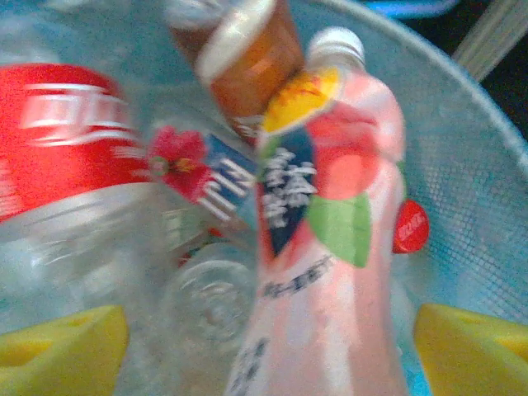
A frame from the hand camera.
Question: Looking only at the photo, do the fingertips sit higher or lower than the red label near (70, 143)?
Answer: lower

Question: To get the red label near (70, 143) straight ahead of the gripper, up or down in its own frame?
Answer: up

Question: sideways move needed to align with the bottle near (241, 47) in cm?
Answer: 1.2 to the left

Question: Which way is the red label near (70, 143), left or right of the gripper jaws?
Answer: left

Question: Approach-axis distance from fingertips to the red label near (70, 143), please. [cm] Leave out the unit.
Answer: 3.8

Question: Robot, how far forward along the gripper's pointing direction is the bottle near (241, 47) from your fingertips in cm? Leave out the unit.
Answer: 9.0

